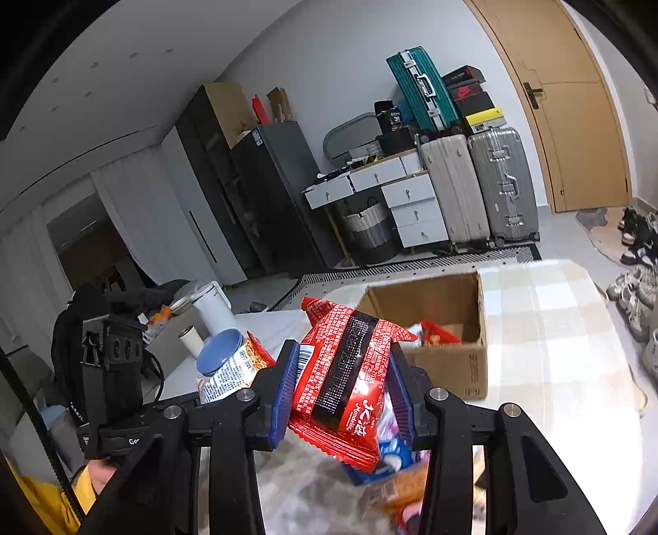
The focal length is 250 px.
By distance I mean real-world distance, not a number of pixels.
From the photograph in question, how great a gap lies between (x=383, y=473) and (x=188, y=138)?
4.003 m

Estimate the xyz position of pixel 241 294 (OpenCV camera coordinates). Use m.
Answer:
(-1.313, 0.099, 3.162)

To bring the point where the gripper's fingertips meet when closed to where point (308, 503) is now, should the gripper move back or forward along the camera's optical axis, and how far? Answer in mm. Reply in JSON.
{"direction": "forward", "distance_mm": 109}

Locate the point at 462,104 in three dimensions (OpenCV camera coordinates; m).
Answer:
(0.931, -1.395, 1.390)

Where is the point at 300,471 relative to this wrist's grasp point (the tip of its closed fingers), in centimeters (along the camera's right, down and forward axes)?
(-6.0, 23.0, 16.0)

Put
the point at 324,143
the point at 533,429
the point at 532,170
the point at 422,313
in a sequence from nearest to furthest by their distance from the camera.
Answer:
the point at 533,429 → the point at 422,313 → the point at 532,170 → the point at 324,143

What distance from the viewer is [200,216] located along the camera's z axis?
328.4cm

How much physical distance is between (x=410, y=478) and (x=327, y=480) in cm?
12.7

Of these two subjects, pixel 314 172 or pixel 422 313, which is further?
pixel 314 172

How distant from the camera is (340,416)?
98 millimetres

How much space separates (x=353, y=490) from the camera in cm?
24.1

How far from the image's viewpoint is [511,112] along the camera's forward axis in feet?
5.015

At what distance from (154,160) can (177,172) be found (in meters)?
0.601

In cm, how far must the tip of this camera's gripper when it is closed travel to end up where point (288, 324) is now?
83.5

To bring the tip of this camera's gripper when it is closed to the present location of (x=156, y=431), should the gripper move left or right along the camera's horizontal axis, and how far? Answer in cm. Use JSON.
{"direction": "left", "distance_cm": 5.7}

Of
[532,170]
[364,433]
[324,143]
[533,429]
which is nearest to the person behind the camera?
[533,429]

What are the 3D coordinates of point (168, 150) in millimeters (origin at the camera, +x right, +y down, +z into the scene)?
(-2785, -2210, 2915)

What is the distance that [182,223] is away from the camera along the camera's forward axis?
11.130 ft

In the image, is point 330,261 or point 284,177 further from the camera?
point 330,261

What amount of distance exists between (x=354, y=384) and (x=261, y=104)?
329.2cm

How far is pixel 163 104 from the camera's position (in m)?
2.054

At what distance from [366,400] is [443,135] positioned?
6.496 feet

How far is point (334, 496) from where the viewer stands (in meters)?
0.239

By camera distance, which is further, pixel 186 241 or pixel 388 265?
pixel 186 241

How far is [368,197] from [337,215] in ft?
1.246

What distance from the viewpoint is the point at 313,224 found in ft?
8.133

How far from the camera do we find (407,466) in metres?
0.219
